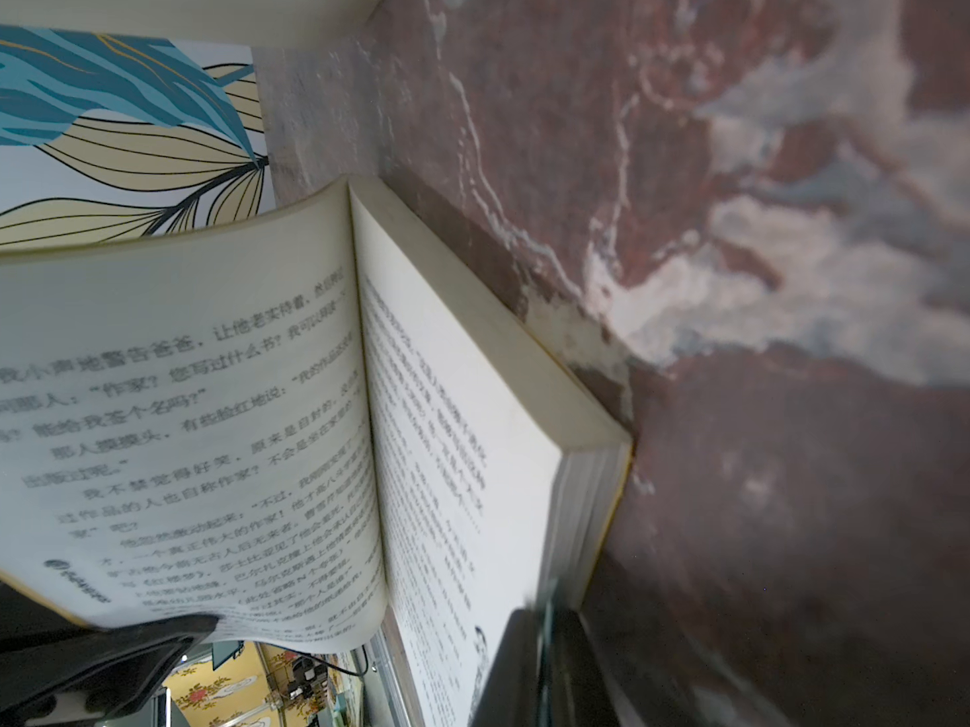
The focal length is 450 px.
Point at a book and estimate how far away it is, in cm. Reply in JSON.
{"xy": [254, 421], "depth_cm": 13.3}
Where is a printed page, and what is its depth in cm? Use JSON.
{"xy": [465, 457], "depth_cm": 10.3}
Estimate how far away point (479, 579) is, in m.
0.110
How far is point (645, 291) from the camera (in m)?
0.065
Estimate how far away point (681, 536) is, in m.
0.069
